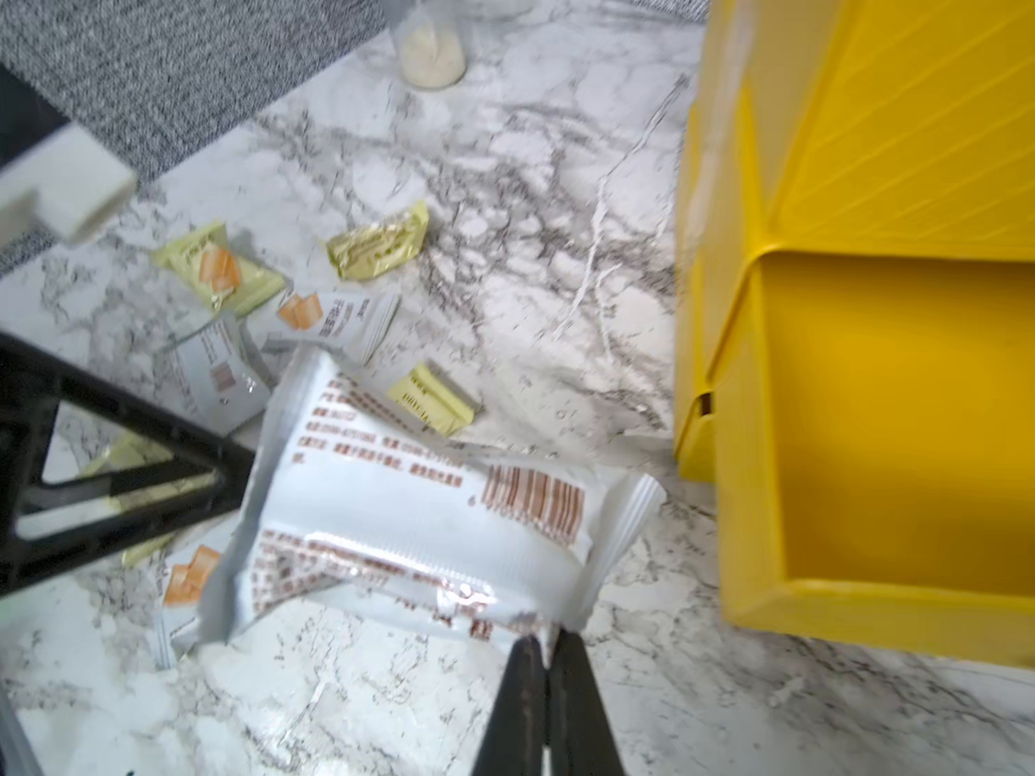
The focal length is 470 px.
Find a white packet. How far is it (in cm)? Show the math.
Pixel: (379, 523)
Edge pixels: (247, 489), (586, 620)
Size in the image = √((586 − 247)² + (620 − 489)²) = 363 px
Actual size ≈ 9.2 cm
Distance = focal length × actual size / size in the image = 470 × 9.2 / 363 = 11.9 cm
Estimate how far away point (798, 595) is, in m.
0.099
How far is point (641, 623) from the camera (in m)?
0.227
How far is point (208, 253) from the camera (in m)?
0.344
